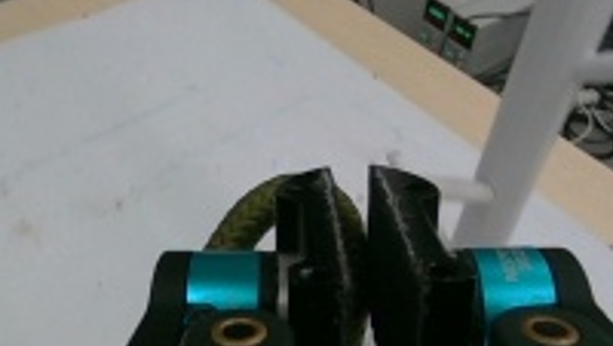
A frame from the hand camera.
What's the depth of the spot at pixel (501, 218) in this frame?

I'd estimate 23.3 centimeters.

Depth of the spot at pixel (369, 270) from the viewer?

9.6 centimeters.

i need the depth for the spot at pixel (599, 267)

Depth: 37.2 centimeters.

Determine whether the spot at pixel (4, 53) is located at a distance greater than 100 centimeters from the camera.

No.

